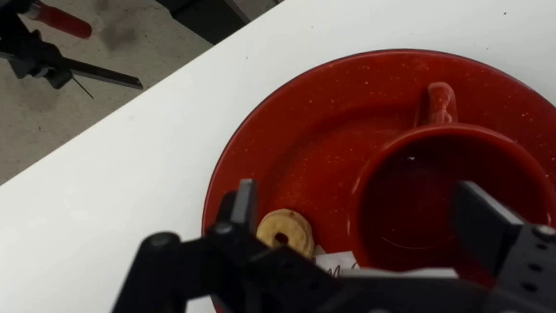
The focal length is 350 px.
How far would I have to move to get from the glossy cup @ (414, 198) to the surface at (12, 111) in a straight line?
Answer:
~65.4 inches
Checking: how far is the surface at (253, 90) from the surface at (321, 110)?
Answer:
~2.2 inches
What is the depth value of the surface at (321, 110)?
Answer:
~9.6 inches
Depth to the glossy cup @ (414, 198), please.
Answer:
~9.5 inches
Judge whether the surface at (180, 171) lies more than 5 inches away from the camera.
Answer:
yep
